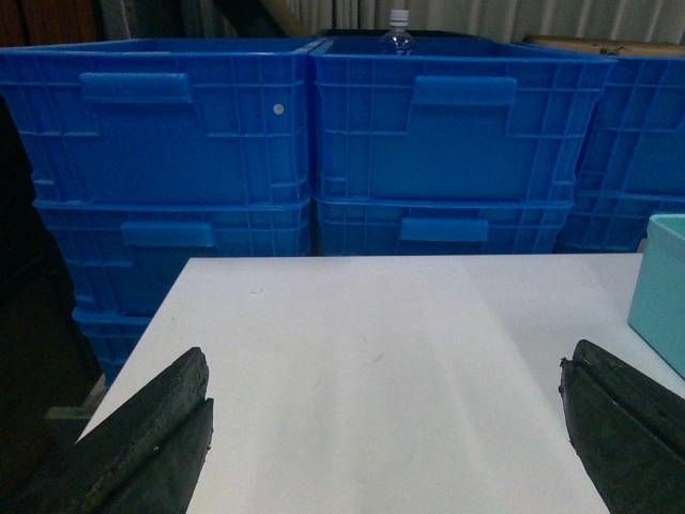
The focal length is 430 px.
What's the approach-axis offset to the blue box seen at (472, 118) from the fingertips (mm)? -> 407 millimeters
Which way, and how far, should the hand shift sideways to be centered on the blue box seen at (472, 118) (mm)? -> Right 124 millimeters
